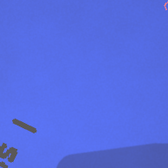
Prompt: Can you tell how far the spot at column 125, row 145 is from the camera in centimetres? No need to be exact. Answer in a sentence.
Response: Along the camera's viewing axis, the spot at column 125, row 145 is 13 cm out.

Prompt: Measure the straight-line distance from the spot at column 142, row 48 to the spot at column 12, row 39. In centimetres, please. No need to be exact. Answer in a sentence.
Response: The 3D distance between the spot at column 142, row 48 and the spot at column 12, row 39 comes to 5 cm.

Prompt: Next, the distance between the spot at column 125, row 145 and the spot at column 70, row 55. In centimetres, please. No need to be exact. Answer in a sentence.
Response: As the crow flies, the spot at column 125, row 145 to the spot at column 70, row 55 is 4 cm.

